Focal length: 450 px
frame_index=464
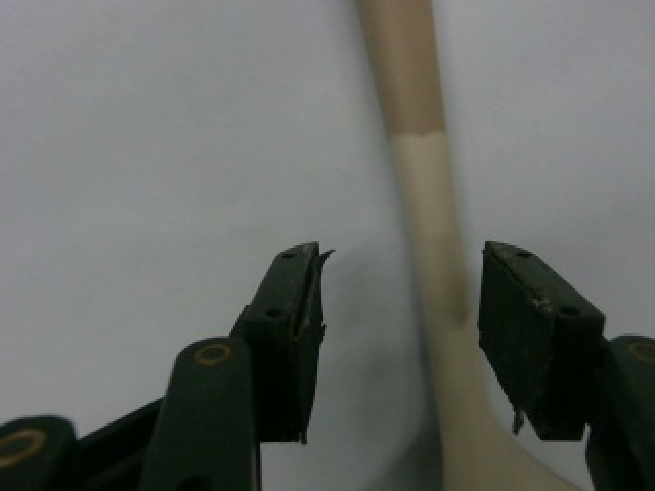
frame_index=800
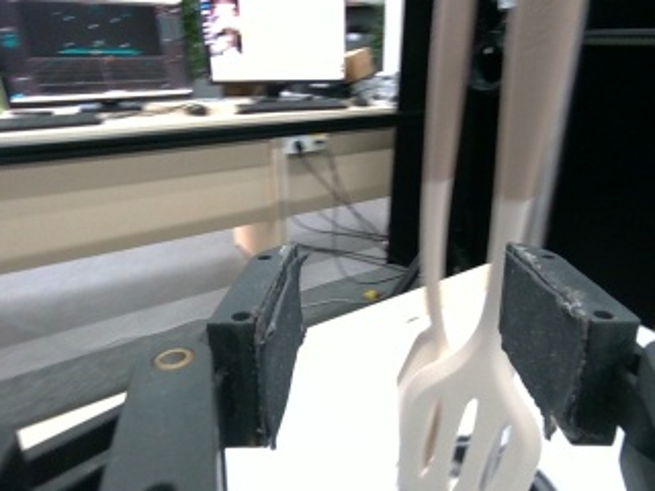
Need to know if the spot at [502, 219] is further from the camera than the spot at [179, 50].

No

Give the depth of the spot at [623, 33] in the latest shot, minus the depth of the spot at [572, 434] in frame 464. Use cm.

96.7 centimeters

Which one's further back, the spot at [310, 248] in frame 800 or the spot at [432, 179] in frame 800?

The spot at [310, 248] in frame 800

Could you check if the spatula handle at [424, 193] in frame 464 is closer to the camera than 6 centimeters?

No

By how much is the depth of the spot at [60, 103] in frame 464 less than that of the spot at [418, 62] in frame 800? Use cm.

127.3 centimeters

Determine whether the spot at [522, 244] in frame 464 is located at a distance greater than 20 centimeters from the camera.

No

